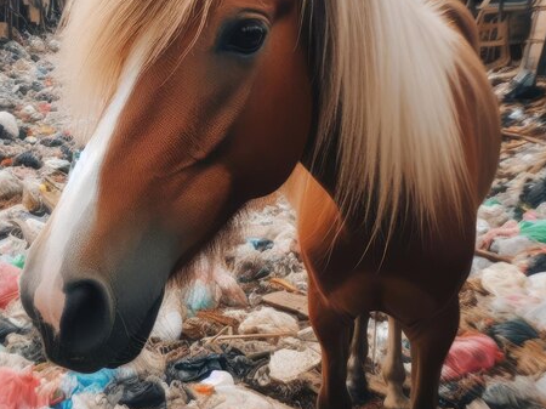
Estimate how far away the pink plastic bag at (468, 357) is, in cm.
262.3
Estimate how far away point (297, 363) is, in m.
2.70
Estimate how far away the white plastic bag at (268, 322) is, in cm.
310.4
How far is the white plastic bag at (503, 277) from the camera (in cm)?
324.0
